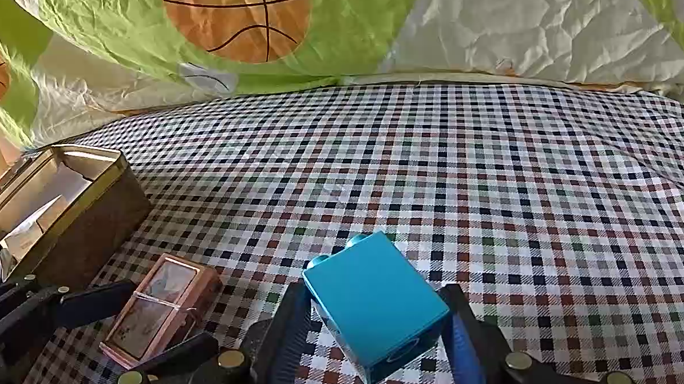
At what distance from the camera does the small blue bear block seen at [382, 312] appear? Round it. 10 centimeters
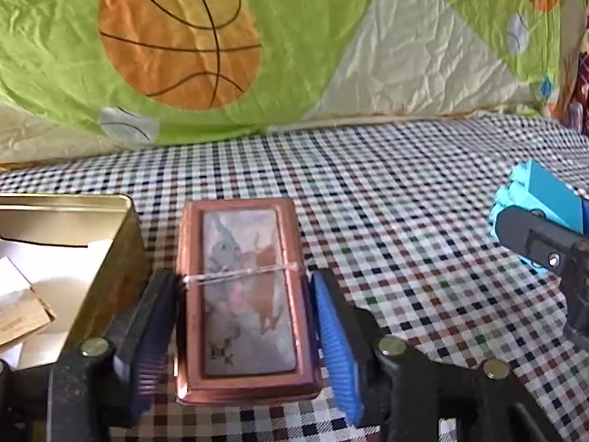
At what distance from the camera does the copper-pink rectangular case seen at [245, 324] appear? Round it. 10 centimeters
